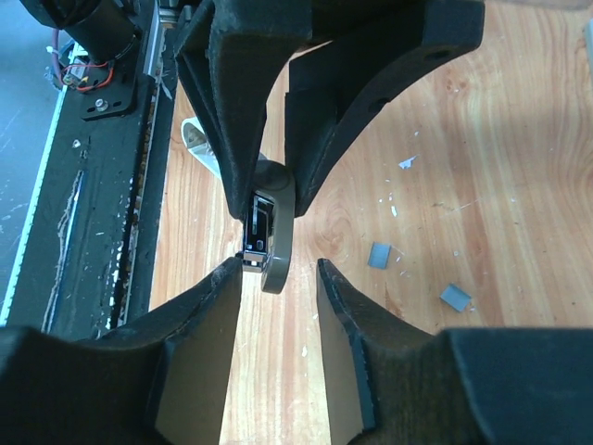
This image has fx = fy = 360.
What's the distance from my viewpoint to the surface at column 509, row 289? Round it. It's roughly 24 centimetres from the lens.
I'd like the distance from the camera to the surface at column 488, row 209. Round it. Its depth is about 26 centimetres.
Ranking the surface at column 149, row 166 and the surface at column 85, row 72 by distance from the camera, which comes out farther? The surface at column 85, row 72 is more distant.
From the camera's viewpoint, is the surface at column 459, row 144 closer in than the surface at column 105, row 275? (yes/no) yes
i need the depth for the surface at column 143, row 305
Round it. Depth: 32 centimetres.
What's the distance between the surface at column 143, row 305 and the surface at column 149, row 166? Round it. The distance is about 14 centimetres.
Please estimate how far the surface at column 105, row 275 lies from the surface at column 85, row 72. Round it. About 26 centimetres apart.
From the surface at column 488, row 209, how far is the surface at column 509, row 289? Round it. Looks like 6 centimetres.
